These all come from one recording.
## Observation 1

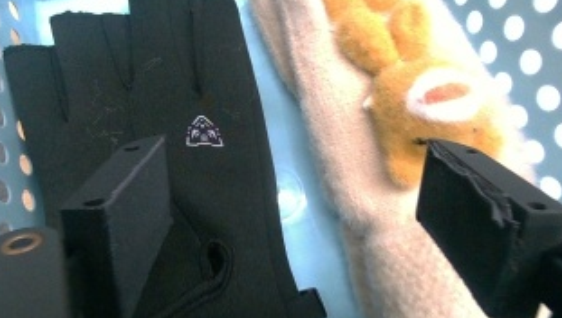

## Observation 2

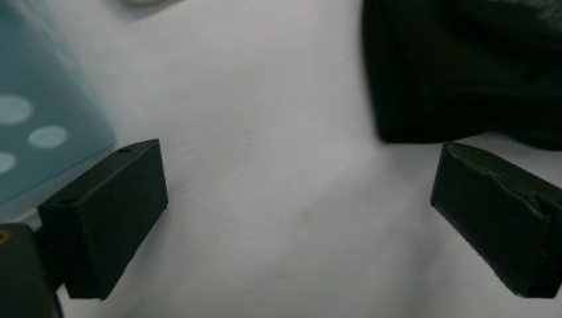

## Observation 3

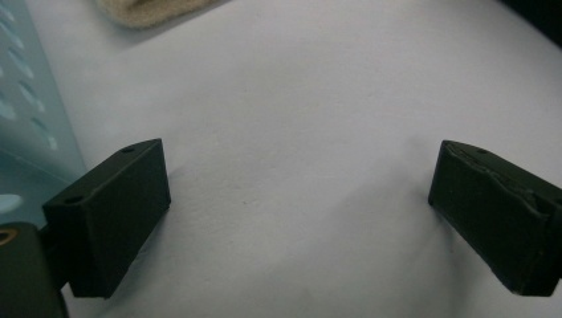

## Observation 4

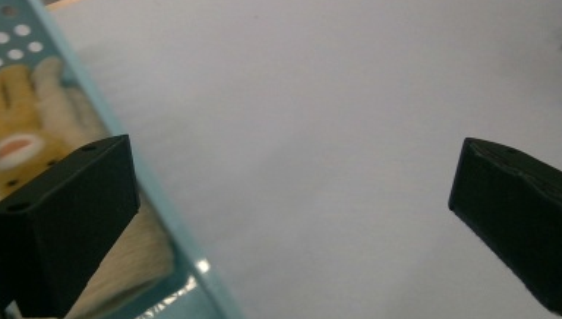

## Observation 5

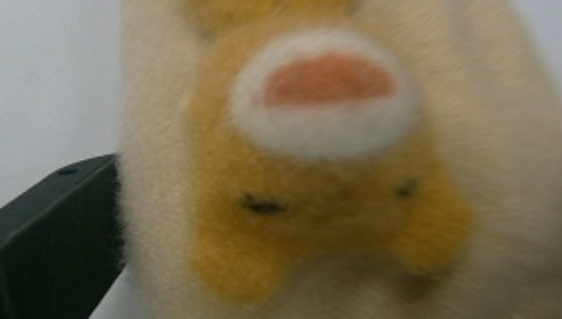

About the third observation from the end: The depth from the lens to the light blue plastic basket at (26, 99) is 8.3 cm.
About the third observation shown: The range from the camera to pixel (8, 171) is 7.0 cm.
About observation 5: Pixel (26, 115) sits 12.4 cm from the camera.
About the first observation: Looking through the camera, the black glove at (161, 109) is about 14.8 cm away.
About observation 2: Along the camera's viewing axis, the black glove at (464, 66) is 11.1 cm out.
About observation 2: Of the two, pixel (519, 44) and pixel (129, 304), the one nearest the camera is pixel (129, 304).
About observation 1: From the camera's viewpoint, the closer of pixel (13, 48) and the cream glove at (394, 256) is the cream glove at (394, 256).
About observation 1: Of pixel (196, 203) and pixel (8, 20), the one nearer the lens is pixel (196, 203).
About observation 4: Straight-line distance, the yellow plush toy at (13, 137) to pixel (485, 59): 37.1 cm.
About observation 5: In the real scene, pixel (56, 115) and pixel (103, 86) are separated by 1.5 cm, point to point.
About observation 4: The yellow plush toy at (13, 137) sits 15.8 cm from the camera.
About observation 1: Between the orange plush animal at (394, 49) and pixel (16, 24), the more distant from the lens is pixel (16, 24).
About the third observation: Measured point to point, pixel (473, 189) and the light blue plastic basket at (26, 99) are 12.5 cm apart.
